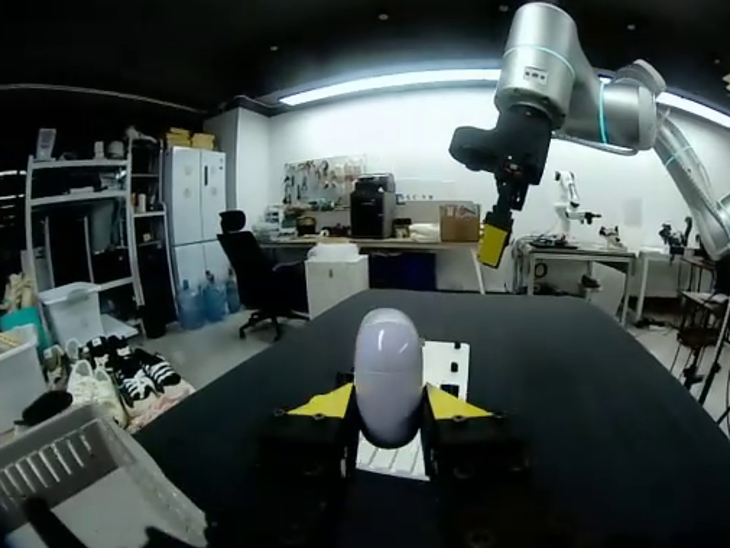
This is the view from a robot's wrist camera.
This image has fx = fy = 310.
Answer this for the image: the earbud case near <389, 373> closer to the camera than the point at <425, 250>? Yes
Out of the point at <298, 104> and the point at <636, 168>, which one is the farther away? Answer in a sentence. Looking at the point at <298, 104> and the point at <636, 168>, the one further back is the point at <298, 104>.
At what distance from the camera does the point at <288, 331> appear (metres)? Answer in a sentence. Seen from the camera, the point at <288, 331> lies at a depth of 2.61 m.
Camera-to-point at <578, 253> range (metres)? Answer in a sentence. By my estimate, the point at <578, 253> is 1.94 m from the camera.
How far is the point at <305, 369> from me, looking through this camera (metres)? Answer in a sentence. From the lens, the point at <305, 369> is about 0.45 m away.
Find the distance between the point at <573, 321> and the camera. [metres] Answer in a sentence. The distance between the camera and the point at <573, 321> comes out to 0.55 m.
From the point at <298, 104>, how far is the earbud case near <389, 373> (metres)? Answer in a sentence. The segment joining the point at <298, 104> and the earbud case near <389, 373> has a length of 4.29 m.
